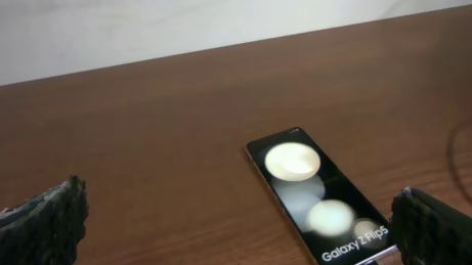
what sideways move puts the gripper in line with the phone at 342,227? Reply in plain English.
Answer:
It comes to 8.0 centimetres right.
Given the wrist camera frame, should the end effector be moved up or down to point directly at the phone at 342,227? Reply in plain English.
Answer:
Looks like down.
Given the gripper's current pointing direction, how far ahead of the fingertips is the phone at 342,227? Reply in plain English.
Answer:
Something like 12.3 centimetres.
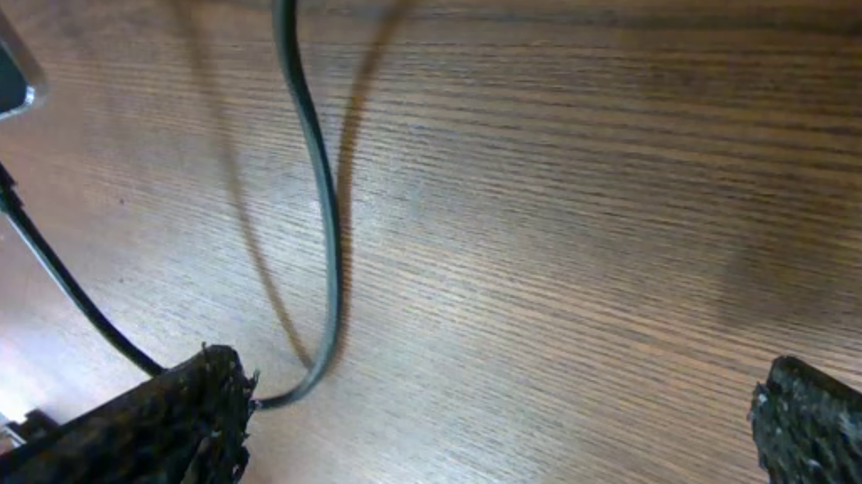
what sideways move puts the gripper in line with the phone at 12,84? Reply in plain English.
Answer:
It comes to 13.8 centimetres left.
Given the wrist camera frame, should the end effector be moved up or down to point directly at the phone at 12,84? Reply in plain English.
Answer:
Looks like up.
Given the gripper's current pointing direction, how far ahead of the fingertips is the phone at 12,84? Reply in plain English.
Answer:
Something like 7.5 centimetres.
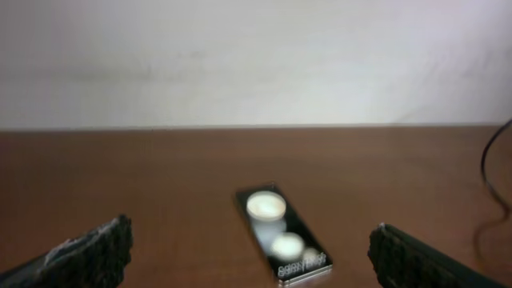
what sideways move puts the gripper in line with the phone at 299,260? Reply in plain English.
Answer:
It comes to 5.0 centimetres right.
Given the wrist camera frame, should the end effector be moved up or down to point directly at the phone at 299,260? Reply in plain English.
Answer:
Looks like down.
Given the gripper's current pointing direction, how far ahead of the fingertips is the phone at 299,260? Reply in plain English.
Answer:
Something like 13.9 centimetres.
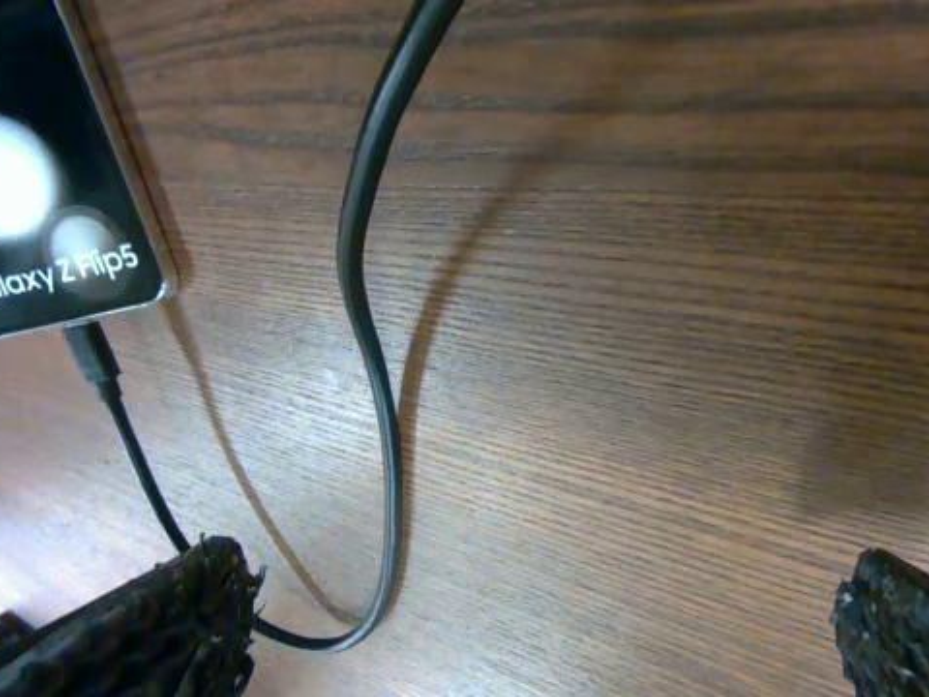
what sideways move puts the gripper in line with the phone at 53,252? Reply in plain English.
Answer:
It comes to 15.4 centimetres left.
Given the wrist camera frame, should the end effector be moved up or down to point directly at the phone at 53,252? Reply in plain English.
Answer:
Looks like up.
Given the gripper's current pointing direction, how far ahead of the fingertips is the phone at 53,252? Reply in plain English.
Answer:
Something like 11.2 centimetres.
